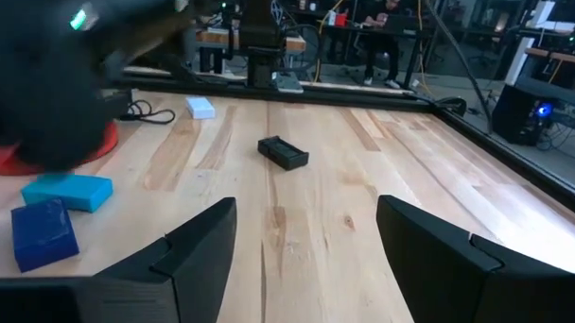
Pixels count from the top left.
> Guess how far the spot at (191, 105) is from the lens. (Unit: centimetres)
About 49.6 centimetres.
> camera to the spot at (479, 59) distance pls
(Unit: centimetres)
About 374.0 centimetres.
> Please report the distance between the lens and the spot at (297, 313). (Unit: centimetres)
About 20.5 centimetres.
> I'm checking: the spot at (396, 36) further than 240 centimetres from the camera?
Yes.
